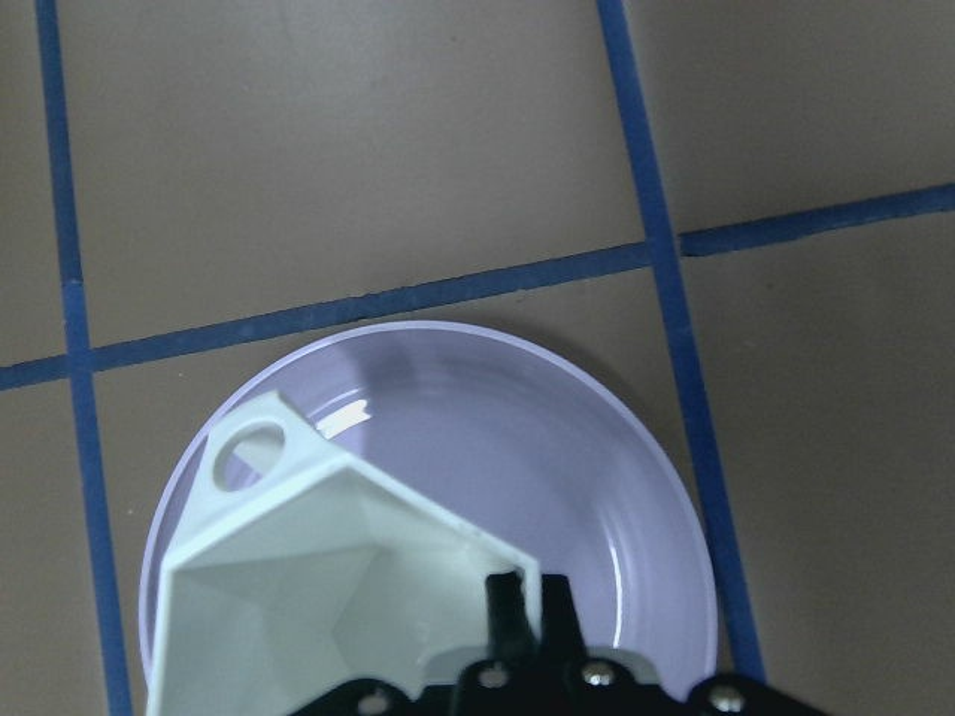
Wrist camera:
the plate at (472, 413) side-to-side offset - left by 1.6 centimeters
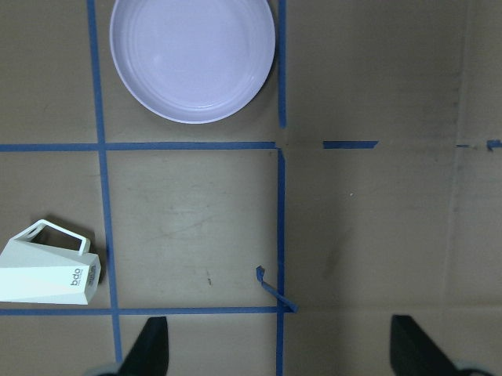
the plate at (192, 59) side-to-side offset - left by 9.0 centimeters
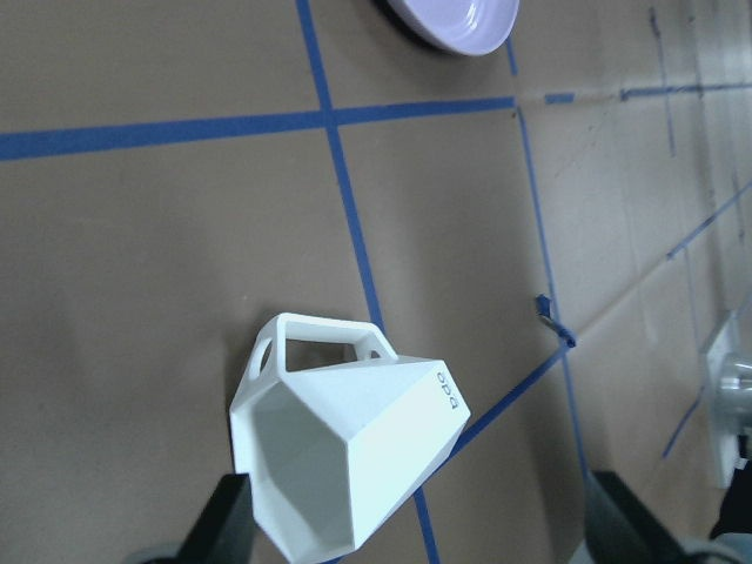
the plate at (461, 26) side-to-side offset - right by 5.0 centimeters
